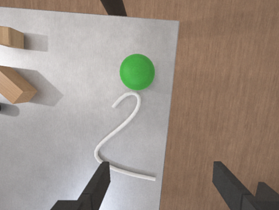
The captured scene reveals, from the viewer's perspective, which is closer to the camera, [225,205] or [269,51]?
[269,51]

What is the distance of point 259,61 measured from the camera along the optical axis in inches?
40.64

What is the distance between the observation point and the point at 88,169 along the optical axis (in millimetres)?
282

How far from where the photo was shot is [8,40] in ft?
0.76

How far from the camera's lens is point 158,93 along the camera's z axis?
0.25 m

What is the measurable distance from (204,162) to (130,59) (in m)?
1.27

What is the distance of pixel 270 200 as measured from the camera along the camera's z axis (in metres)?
1.02

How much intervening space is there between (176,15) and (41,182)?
3.961 feet

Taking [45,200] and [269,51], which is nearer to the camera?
[45,200]

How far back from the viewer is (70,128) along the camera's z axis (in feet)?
0.90

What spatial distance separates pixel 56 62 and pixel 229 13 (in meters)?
1.25

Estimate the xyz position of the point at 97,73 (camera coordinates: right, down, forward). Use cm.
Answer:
(-7.5, -5.8, 25.6)

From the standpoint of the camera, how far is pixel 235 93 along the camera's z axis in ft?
3.52

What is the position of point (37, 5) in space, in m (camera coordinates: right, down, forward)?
(-0.750, -0.735, 1.086)

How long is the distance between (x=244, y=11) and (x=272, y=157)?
1212mm

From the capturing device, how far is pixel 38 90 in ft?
0.88
